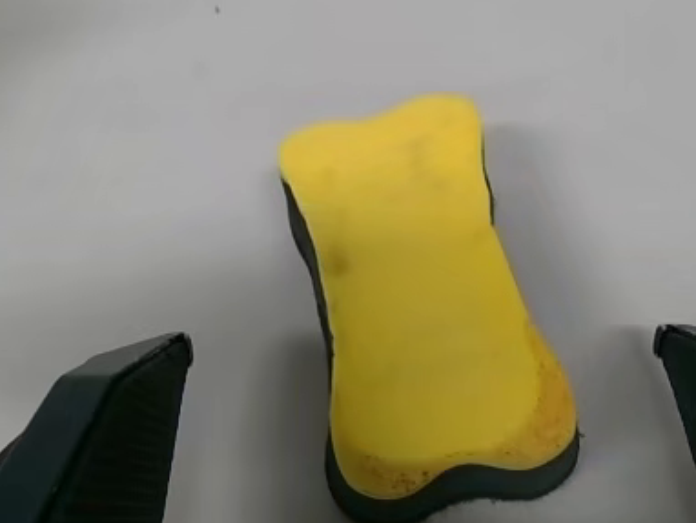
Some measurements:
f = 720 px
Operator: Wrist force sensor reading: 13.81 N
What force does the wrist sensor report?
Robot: The wrist sensor reports a force of 13.81 N.
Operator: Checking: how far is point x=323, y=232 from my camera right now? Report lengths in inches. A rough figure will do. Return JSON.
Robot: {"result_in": 5}
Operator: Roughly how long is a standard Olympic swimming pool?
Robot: A standard Olympic swimming pool is 50 metres long.
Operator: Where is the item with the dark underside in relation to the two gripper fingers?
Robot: Between the two fingers
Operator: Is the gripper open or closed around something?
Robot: The gripper is open, with its fingers spread apart.
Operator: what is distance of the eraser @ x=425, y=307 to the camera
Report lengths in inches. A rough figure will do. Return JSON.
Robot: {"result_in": 4}
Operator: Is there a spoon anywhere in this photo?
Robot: No, there is no spoon in the photo.
